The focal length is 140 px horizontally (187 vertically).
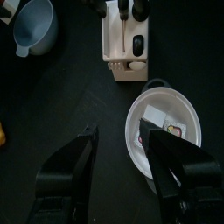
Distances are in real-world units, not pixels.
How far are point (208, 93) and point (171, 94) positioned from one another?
89 millimetres

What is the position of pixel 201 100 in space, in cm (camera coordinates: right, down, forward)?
(16.8, -1.6, 25.7)

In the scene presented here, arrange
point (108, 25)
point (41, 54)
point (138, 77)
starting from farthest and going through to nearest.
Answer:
point (41, 54), point (138, 77), point (108, 25)

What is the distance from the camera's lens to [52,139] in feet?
1.04

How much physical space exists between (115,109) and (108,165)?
0.289 feet

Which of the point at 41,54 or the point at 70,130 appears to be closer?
the point at 70,130

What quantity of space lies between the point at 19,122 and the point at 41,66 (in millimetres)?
128

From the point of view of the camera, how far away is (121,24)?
20.0cm

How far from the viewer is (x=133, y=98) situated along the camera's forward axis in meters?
0.29

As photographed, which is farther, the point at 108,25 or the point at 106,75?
the point at 106,75

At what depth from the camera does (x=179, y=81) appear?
277 mm

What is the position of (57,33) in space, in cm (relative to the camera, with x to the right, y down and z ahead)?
(-15.2, -16.0, 37.5)

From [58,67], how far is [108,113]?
178mm

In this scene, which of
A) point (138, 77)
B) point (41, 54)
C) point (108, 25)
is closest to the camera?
point (108, 25)

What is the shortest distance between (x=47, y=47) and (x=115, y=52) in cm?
24.3

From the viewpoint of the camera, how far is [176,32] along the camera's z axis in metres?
0.31

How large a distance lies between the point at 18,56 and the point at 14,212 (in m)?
0.33

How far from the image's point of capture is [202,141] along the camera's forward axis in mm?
240

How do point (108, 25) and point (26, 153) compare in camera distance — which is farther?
point (26, 153)

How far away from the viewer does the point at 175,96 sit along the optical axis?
22.5 cm

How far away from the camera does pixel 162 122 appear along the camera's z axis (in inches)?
9.20

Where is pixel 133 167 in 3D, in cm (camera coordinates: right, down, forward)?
(3.9, 7.9, 25.8)

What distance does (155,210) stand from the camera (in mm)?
232
